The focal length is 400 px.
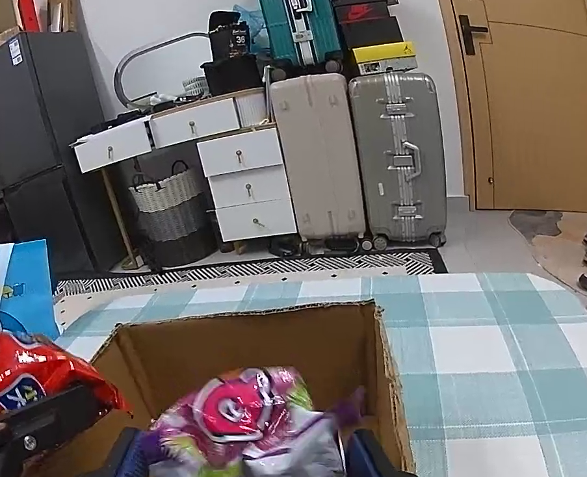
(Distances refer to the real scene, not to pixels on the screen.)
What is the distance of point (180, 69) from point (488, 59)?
6.118 feet

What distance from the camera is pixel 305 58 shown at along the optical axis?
185.1 centimetres

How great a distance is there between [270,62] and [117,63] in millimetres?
1152

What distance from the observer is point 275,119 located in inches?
75.62

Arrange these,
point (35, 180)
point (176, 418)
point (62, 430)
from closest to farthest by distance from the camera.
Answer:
1. point (176, 418)
2. point (62, 430)
3. point (35, 180)

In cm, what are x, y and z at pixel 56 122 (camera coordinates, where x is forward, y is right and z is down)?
(205.7, -137.8, -79.4)

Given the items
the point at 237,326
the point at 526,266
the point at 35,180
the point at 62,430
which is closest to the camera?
the point at 62,430

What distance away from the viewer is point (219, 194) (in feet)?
7.150

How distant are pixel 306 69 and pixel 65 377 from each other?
197.2 cm

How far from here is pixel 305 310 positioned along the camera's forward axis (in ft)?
0.992

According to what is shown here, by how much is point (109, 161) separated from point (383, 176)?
4.853 feet

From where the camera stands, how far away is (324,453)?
0.333 ft

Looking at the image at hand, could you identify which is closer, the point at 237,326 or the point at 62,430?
the point at 62,430

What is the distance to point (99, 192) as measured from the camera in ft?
7.641

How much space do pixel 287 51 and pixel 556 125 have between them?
1.692 metres

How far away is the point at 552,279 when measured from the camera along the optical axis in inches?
60.47

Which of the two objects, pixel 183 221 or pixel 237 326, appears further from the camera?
pixel 183 221

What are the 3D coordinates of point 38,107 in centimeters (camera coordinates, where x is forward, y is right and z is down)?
(195.4, -145.3, -88.7)

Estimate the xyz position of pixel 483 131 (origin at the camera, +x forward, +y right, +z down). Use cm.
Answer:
(221.7, 116.2, -71.6)

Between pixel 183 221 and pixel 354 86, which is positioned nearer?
pixel 354 86

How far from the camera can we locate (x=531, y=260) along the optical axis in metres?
1.726

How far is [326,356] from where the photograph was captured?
0.312 meters

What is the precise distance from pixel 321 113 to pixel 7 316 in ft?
5.334
